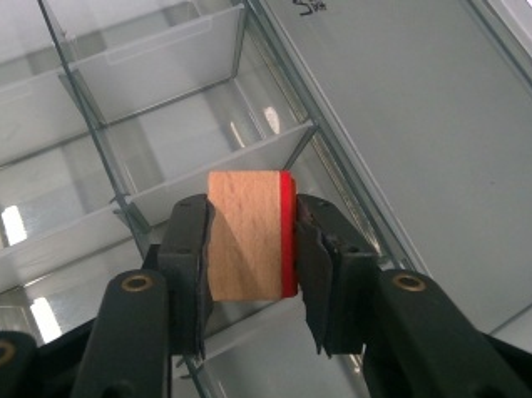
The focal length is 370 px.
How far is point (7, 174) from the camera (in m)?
0.145
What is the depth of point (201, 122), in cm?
15.7
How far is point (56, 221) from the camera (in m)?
0.142
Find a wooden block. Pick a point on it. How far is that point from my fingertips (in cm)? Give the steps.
Where the fingertips would meet: pixel (249, 221), depth ≈ 11.2 cm
Wooden block: pixel (251, 196), depth ≈ 8.6 cm
Ahead = object depth - fingertip depth = 8.6 - 11.2 = -2.6 cm
Right of the fingertips ≈ -0.1 cm
Down from the fingertips ≈ -0.7 cm
Straight-line distance = sqrt(ahead^2 + right^2 + down^2) = sqrt((-2.6)^2 + (-0.1)^2 + (-0.7)^2) = 2.7 cm
